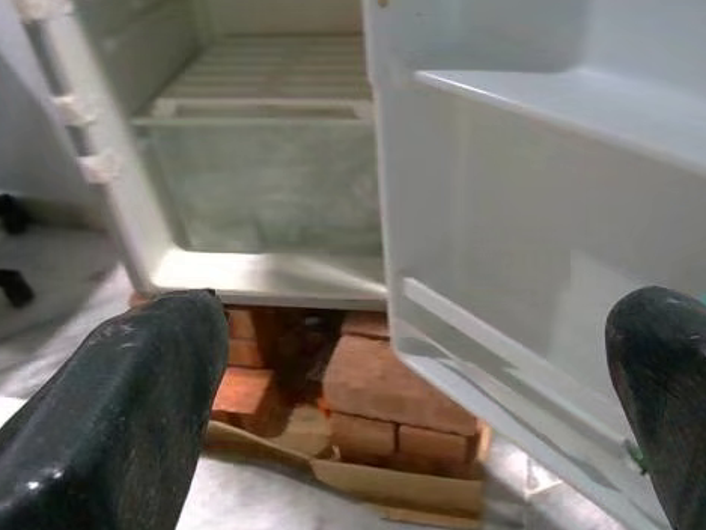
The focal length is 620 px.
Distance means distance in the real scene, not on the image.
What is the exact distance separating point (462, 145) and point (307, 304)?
44.7cm

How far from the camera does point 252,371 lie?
102.9cm

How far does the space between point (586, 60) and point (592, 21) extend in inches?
1.02

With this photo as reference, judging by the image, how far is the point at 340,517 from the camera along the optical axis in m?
0.89

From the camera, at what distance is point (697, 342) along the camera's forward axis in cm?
7.4

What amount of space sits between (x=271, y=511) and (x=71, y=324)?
633mm

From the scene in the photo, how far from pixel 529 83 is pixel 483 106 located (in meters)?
0.06

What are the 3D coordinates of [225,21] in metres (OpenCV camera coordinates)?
(-0.203, -0.386, 0.999)

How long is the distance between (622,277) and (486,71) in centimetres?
20.6

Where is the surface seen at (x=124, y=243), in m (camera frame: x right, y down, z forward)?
(-0.334, -0.031, 0.914)

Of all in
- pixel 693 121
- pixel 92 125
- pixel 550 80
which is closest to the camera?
pixel 693 121

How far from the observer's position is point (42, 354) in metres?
1.21

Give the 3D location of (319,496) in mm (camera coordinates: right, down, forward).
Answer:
(-50, 351, 919)

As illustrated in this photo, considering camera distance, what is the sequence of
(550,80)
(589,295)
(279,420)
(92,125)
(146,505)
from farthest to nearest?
(279,420) → (92,125) → (589,295) → (550,80) → (146,505)

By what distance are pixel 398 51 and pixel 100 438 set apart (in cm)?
49.1

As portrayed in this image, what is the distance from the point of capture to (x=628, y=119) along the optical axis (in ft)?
1.26

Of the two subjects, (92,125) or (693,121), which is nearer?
(693,121)

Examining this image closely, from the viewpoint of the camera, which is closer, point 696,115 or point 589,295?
point 696,115

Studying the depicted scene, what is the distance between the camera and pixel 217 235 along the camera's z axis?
985 millimetres

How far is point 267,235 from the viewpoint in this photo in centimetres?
97.0

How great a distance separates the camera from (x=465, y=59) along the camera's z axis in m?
0.49

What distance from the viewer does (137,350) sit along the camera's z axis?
7.3 cm

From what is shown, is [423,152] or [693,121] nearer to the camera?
[693,121]
